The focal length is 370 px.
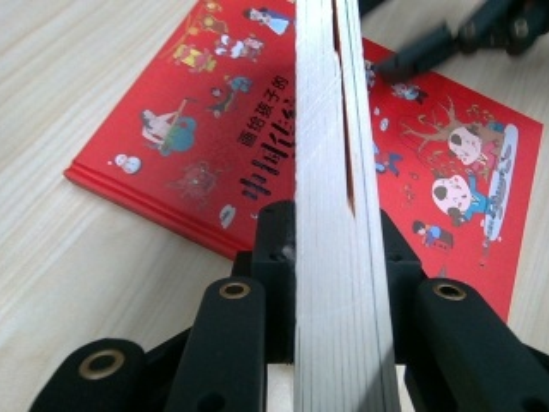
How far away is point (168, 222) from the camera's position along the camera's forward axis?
0.193m

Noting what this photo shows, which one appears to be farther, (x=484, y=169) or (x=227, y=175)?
(x=484, y=169)

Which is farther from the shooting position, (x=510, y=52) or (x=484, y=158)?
(x=484, y=158)

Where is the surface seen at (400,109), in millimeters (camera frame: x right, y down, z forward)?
(81, -62, 237)

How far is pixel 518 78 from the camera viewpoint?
10.79 inches

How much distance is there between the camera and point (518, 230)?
0.218 m

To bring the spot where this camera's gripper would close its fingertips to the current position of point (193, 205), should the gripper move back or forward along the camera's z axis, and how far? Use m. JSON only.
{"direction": "forward", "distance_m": 0.084}

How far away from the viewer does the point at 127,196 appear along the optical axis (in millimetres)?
194

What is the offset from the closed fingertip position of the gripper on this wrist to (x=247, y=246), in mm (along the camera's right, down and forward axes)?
(-27, 13, 80)

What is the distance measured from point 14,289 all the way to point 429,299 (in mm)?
191

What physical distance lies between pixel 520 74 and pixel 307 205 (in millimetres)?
282

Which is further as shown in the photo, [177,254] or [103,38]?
[103,38]

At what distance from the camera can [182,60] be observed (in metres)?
0.226

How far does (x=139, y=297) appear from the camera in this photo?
0.613 ft

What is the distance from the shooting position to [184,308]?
188 mm

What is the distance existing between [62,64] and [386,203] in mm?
210

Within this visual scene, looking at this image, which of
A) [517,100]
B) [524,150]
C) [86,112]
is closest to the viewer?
[86,112]

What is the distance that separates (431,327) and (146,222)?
0.548ft

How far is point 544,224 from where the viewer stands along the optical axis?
0.233m

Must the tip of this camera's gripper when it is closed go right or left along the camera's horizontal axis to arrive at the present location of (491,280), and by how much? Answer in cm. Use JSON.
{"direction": "right", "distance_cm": 10.9}

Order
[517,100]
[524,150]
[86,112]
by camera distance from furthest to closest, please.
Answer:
[517,100] → [524,150] → [86,112]

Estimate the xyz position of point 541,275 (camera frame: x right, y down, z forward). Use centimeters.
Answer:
(16.3, 4.2, 22.0)

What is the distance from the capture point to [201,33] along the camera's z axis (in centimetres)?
23.5

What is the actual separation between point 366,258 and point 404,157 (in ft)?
0.549

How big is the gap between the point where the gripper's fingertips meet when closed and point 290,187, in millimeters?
96

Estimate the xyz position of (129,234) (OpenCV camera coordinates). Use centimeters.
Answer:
(-7.6, 1.5, 19.7)

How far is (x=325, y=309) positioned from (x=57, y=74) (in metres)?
0.229
